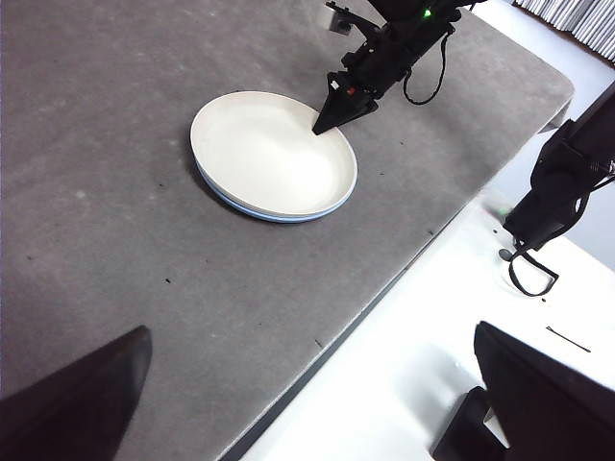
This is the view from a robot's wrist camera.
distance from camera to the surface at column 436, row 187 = 608 mm
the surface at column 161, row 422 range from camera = 355 mm
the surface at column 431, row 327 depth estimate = 472 mm
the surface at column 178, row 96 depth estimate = 582 mm
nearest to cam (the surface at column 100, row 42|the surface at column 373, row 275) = The surface at column 373, row 275
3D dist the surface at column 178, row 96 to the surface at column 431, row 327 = 433 mm
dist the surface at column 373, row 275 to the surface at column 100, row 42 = 490 mm
